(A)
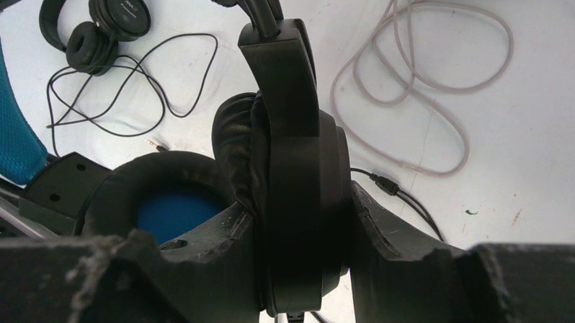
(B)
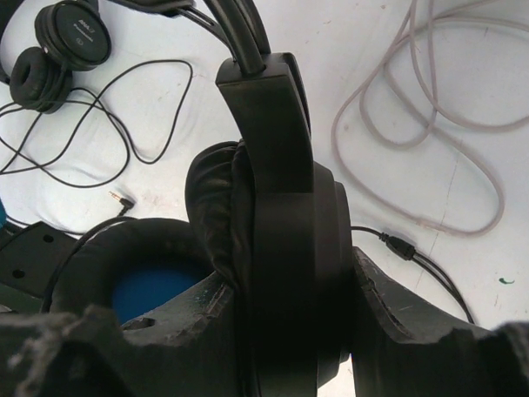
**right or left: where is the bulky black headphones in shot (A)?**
left

